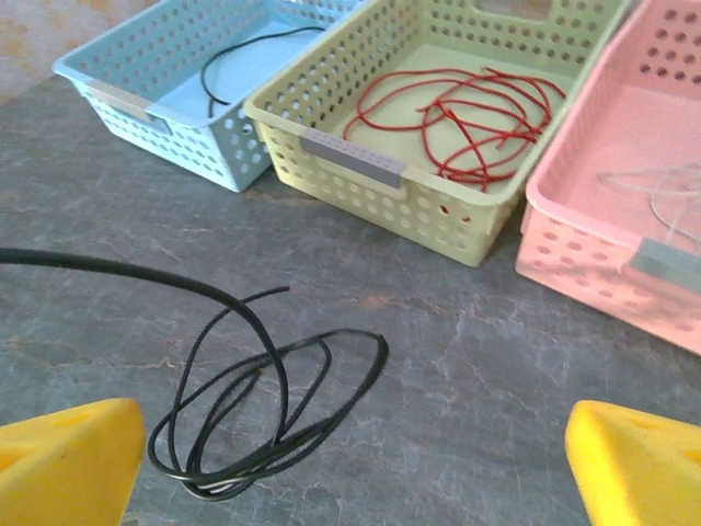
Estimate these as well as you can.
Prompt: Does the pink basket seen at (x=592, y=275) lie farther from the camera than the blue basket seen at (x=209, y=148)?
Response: Nope.

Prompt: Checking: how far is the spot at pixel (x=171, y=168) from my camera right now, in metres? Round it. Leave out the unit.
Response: 0.42

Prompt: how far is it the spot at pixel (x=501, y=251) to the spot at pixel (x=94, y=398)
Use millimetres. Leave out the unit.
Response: 304

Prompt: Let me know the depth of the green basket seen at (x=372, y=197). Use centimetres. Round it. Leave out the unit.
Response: 32

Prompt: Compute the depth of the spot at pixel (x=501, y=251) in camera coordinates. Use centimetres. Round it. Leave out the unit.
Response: 32

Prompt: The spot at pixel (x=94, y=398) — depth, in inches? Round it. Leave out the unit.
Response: 11

